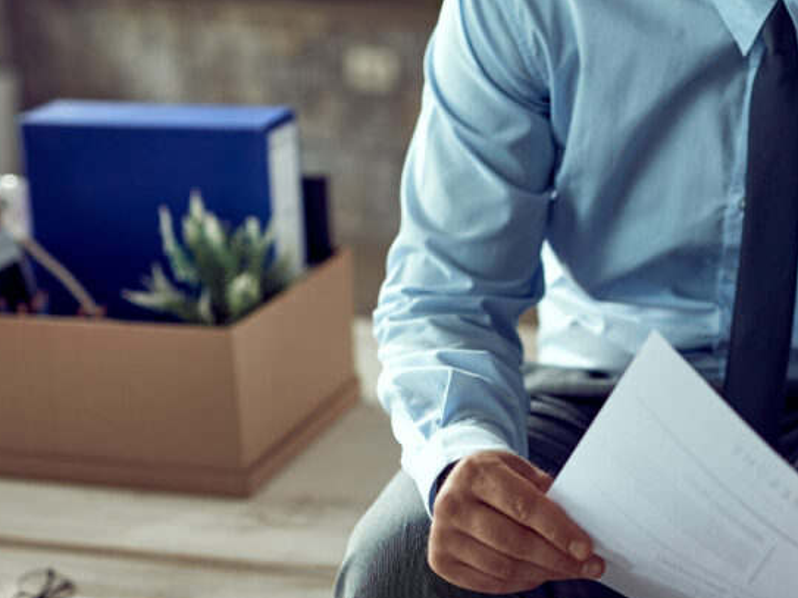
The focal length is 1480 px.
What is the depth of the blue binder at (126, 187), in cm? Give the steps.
Endpoints: (29, 207), (303, 207)
Actual size: about 28.0 cm
Size in pixels = 303 - 29 = 274 px
Distance = focal length * actual size / size in pixels = 1480 * 28.0 / 274 = 151.2 cm
